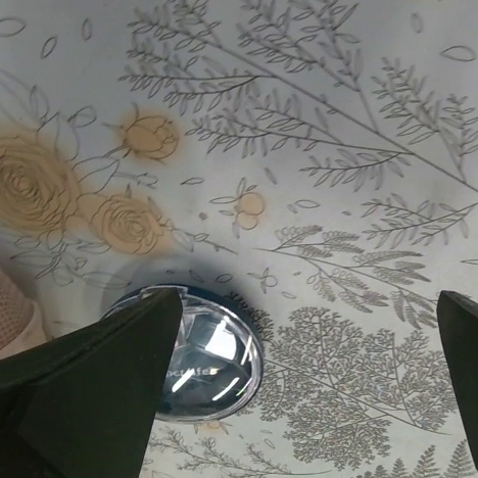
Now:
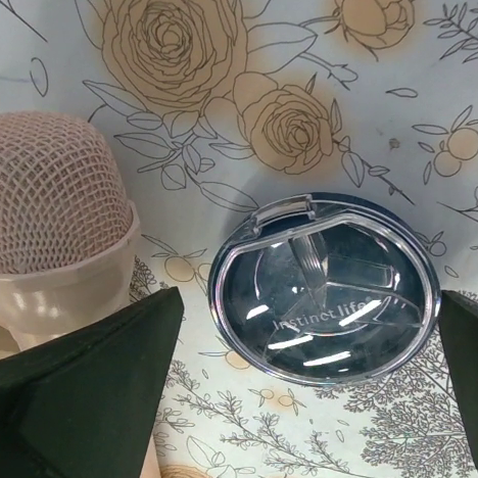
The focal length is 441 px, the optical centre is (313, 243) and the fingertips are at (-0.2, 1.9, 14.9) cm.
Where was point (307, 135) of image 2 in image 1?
[141, 225]
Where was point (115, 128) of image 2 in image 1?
[9, 252]
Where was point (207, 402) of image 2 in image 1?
[155, 439]
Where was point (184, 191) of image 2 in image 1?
[72, 284]
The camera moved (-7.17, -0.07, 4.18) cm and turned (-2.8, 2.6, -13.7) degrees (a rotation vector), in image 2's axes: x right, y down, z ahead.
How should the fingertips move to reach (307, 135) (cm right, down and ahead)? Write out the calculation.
Match in image 1: (141, 225)
Lens distortion: small
Corrected for the turn = (141, 225) rotated by (2.8, -2.6, 13.7) degrees = (129, 159)
Shift in x = 129 - 307 = -178 px
Pixels from centre = 129 - 313 = -184 px
Depth = (focal length × move right - pixels from centre × move ahead) / shift = (441 × (-7.17) - (-184) × 4.18) / (-178) = (-3161.97 - (-769.12)) / (-178) = -2392.85 / (-178) = 13.4 cm
Right of the camera = (x - centre x) × depth / focal length = (307 - 313) × 13.4 / 441 = -0.2 cm
Down from the camera = (y - centre y) × depth / focal length = (135 - 243) × 13.4 / 441 = -3.3 cm
From the fingertips = (right, down, depth) - fingertips = (-0.2, -3.3, 13.4) - (-0.2, 1.9, 14.9) = (0.0, -5.2, -1.5) cm
Would closing now pinch that exact spot? no
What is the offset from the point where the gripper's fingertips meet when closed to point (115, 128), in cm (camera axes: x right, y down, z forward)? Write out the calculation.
Match in image 1: (9, 252)
Lens distortion: small
Corrected for the turn = (9, 252) rotated by (2.8, -2.6, 13.7) degrees = (-13, 153)
Shift in x = -13 - 115 = -128 px
Pixels from centre = -13 - 313 = -326 px
Depth = (focal length × move right - pixels from centre × move ahead) / shift = (441 × (-7.17) - (-326) × 4.18) / (-128) = (-3161.97 - (-1362.68)) / (-128) = -1799.29 / (-128) = 14.1 cm
Right of the camera = (x - centre x) × depth / focal length = (115 - 313) × 14.1 / 441 = -6.3 cm
Down from the camera = (y - centre y) × depth / focal length = (128 - 243) × 14.1 / 441 = -3.7 cm
From the fingertips = (right, down, depth) - fingertips = (-6.3, -3.7, 14.1) - (-0.2, 1.9, 14.9) = (-6.1, -5.6, -0.8) cm
Would closing now pinch that exact spot? no
